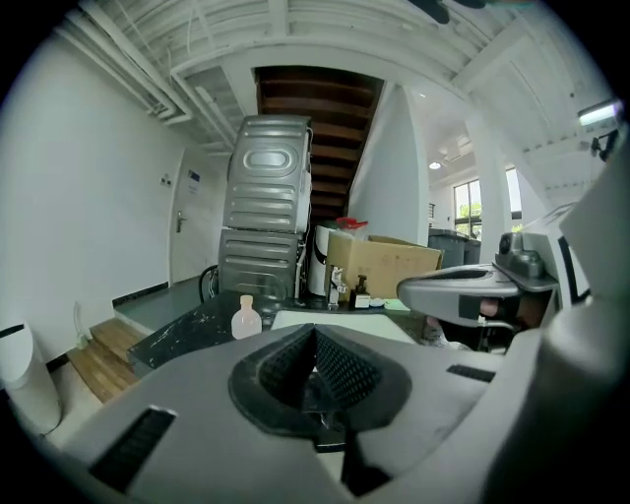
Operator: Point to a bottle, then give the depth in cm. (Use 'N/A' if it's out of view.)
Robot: (x=247, y=320), 33 centimetres
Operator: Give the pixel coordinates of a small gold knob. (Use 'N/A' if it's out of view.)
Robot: N/A
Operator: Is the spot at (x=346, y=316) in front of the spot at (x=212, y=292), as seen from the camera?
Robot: yes
